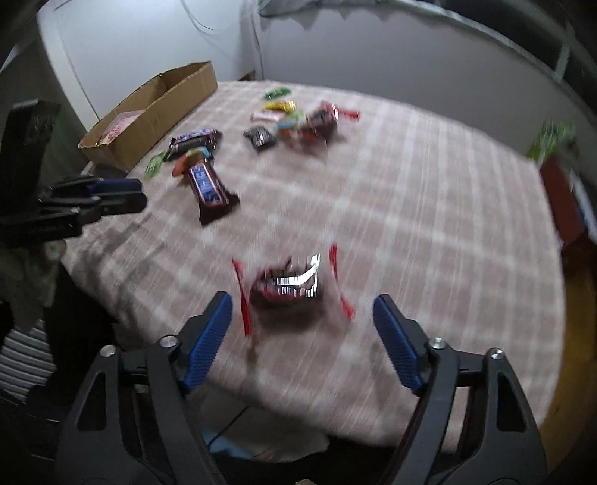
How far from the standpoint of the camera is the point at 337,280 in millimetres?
171

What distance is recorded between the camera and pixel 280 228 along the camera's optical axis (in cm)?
19.8

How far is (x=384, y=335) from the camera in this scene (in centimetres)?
9.5

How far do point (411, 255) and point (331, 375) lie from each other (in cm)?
11.4

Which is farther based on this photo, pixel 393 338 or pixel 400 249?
pixel 400 249

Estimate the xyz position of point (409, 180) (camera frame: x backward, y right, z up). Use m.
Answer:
(-0.217, 0.114, 0.059)

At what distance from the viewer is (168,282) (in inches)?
7.05

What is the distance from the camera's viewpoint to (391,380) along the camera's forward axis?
131mm

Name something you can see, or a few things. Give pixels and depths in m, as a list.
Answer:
- red-edged candy [289,285]: 0.142 m

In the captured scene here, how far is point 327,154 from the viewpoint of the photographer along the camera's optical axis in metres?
0.242

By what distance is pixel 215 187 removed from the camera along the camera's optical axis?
20.4 cm

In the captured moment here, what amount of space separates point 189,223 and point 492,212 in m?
0.325

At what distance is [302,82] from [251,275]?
0.811 m

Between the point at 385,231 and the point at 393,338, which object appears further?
the point at 385,231

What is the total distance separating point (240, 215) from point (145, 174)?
177 millimetres

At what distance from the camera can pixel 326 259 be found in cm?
18.1

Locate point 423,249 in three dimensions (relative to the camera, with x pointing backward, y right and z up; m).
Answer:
(-0.177, 0.105, -0.011)

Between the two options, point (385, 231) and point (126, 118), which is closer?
point (385, 231)
